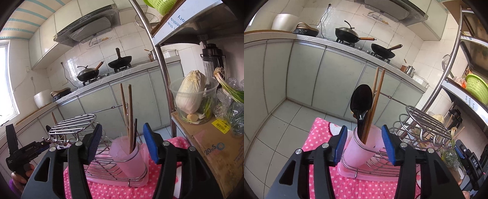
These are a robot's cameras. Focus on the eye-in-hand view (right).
Relative to the camera, the black spoon at 361,99 sits at a depth of 13.9 centimetres.
From the lens, the pink dotted cloth at 323,137 is about 27.5 centimetres away.
The pink plastic cup at 361,147 is at a depth of 14.4 centimetres.
